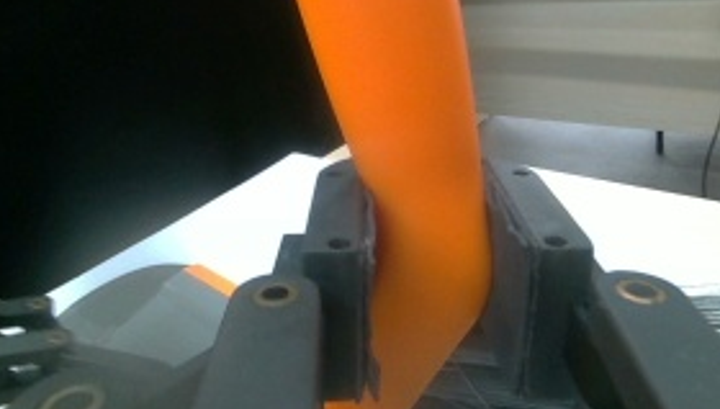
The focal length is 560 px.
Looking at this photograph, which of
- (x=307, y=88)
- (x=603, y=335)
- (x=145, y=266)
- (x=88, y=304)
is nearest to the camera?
(x=603, y=335)

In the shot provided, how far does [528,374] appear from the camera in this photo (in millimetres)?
80

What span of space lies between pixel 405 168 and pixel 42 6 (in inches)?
49.45

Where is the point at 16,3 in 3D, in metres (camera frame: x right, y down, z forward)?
(-0.661, -0.387, 1.062)

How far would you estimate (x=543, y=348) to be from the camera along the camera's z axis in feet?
0.259

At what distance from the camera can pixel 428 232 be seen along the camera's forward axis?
0.089 meters

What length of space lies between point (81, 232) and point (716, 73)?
4.812 feet

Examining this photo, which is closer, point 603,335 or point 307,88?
point 603,335

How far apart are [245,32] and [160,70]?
0.268 metres

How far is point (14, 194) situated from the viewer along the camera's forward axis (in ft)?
3.725

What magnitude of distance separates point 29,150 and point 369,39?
1.256m

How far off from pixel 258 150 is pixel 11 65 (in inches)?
25.42

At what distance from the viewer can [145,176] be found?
1.336 m

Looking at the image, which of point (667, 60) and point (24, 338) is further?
point (667, 60)

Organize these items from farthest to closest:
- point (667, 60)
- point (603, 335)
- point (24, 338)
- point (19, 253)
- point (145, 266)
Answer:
point (667, 60), point (19, 253), point (145, 266), point (24, 338), point (603, 335)

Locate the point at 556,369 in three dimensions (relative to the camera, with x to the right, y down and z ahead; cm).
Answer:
(2.8, 2.3, 8.0)

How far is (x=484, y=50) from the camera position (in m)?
1.560

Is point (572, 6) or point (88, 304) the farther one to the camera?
point (572, 6)

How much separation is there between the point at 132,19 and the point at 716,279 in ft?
4.094

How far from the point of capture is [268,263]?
1.446 ft

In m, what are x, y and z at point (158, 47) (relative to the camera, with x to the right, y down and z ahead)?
(-0.471, -0.368, 1.295)

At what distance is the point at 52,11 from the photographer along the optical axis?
3.646 feet

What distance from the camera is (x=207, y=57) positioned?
4.578 ft
